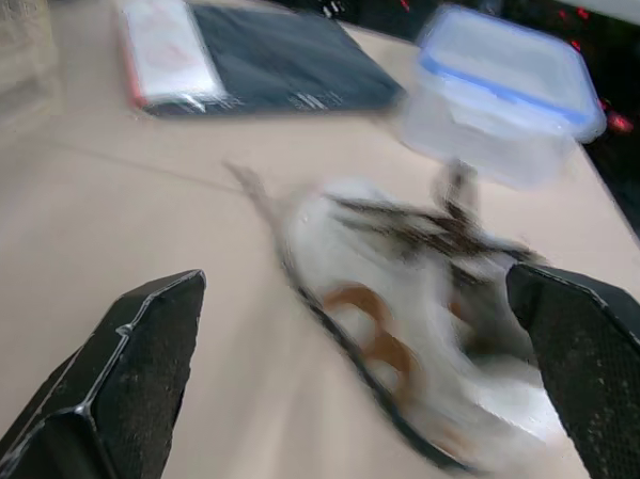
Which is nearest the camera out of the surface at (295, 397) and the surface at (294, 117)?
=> surface at (295, 397)
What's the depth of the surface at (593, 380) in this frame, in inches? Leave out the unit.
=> 2.8
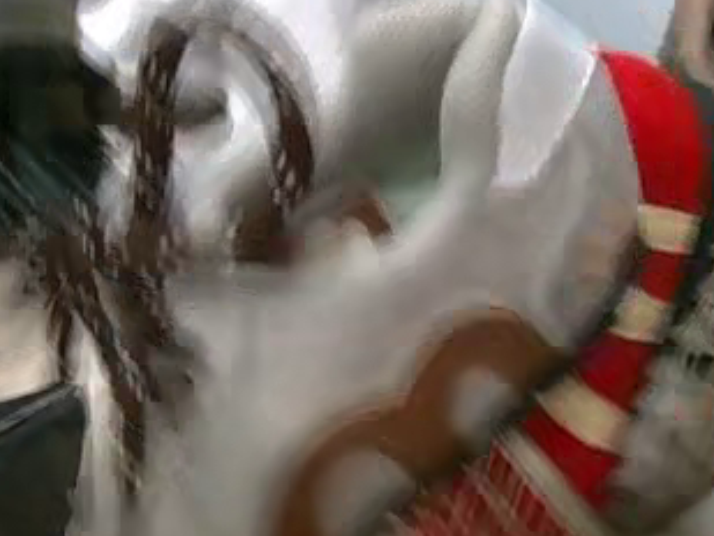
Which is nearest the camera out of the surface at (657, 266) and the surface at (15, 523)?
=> surface at (15, 523)
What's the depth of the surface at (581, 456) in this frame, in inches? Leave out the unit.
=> 8.5
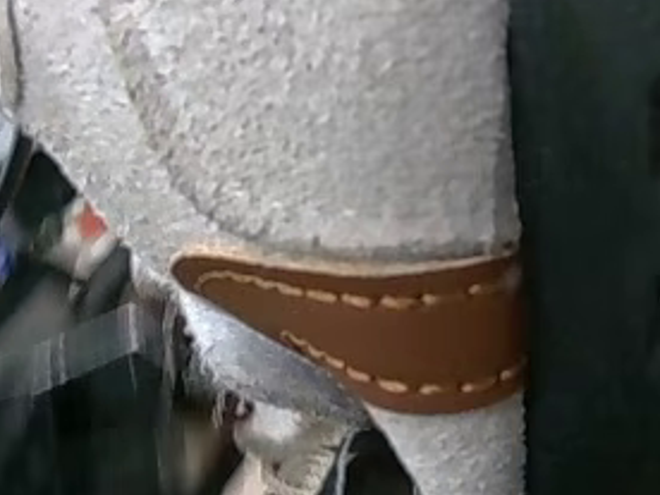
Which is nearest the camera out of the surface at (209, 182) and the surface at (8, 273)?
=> surface at (209, 182)
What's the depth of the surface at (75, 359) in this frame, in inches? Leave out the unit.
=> 7.3
